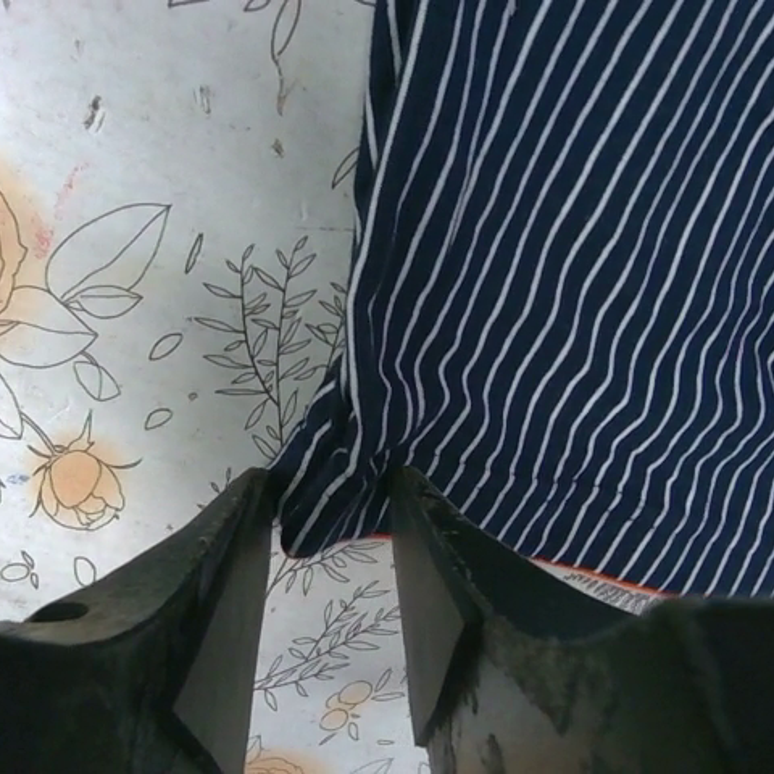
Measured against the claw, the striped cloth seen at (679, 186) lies right.
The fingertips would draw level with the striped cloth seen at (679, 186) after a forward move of 0.044 m.
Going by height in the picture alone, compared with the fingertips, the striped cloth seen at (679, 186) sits higher.
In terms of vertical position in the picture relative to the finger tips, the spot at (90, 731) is further down.
